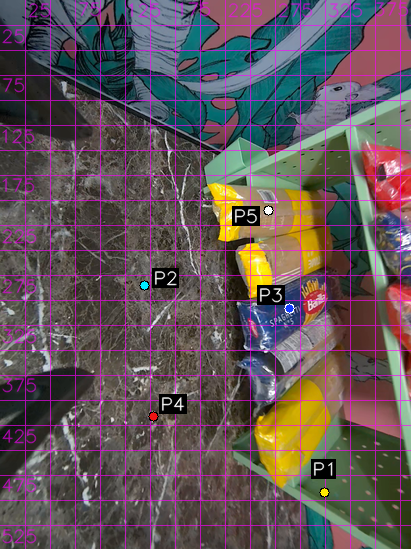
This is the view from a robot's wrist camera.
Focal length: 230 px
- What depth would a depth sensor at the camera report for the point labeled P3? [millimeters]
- 330 millimeters
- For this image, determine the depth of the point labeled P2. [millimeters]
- 377 millimeters
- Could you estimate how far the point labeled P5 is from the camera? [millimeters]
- 333 millimeters
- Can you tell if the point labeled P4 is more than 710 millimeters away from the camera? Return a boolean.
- false
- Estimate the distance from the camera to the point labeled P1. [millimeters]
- 362 millimeters
